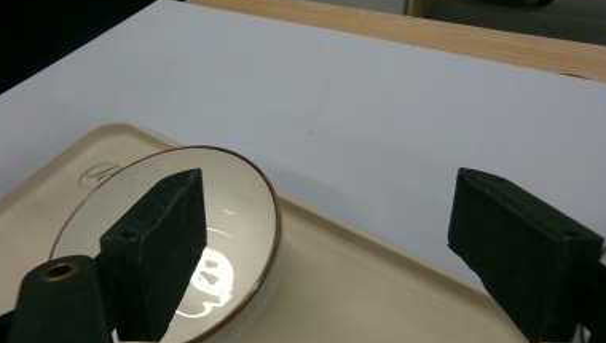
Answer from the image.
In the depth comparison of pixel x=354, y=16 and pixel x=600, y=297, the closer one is pixel x=600, y=297.
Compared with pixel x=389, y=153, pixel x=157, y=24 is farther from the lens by 20 cm.
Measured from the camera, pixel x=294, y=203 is 23 cm away.
